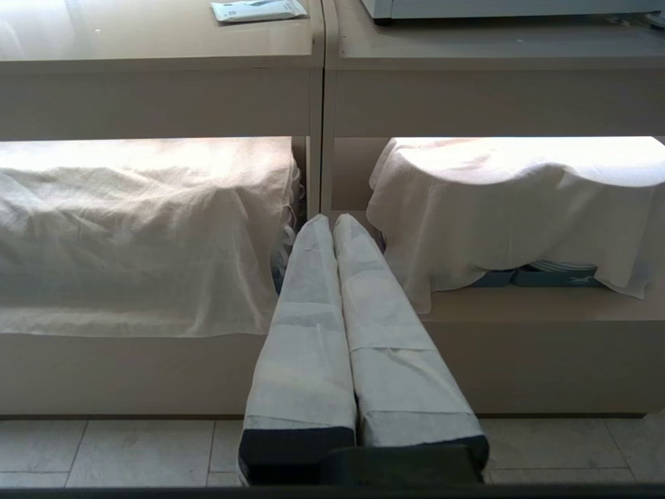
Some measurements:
The spot at pixel (x=221, y=264) has a depth from the camera of 82.4 centimeters.
The spot at pixel (x=4, y=254) has a depth from the camera of 81.5 centimeters.
The spot at pixel (x=547, y=234) has a depth from the camera of 85.5 centimeters.
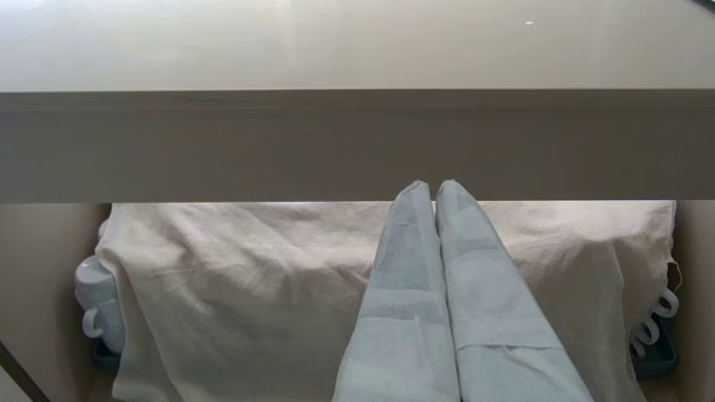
The spot at pixel (x=89, y=374) has a depth from the camera of 76.7 centimeters.
The spot at pixel (x=663, y=156) has a depth from the camera of 39.9 centimeters.
The spot at pixel (x=122, y=316) has a depth from the camera of 71.4 centimeters.
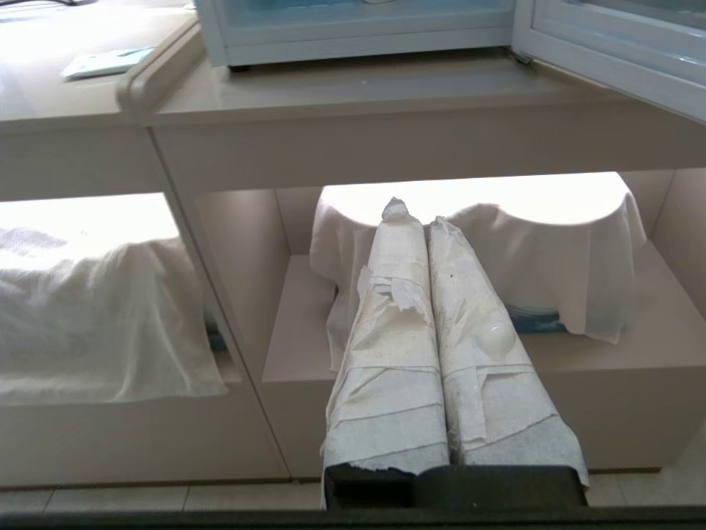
The spot at pixel (x=670, y=51) has a depth from the camera of 36.3 centimeters.
The spot at pixel (x=640, y=40) has a depth from the camera of 38.3 centimeters.
The spot at pixel (x=248, y=428) has a depth from the camera of 95.7 centimeters.
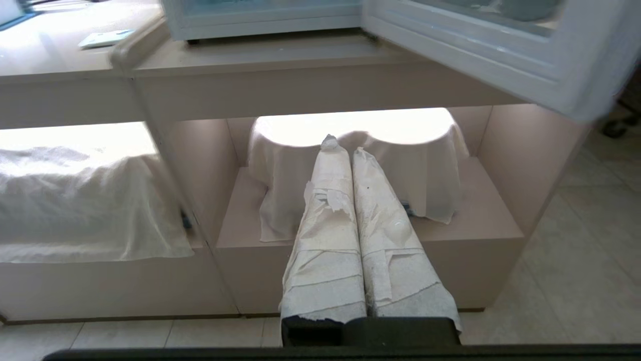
The spot at pixel (x=478, y=311) has a depth from the camera of 112.3 centimeters.
The spot at pixel (x=144, y=321) has a depth from the camera of 115.7 centimeters.
The spot at pixel (x=324, y=67) has a depth from the camera of 53.9 centimeters.
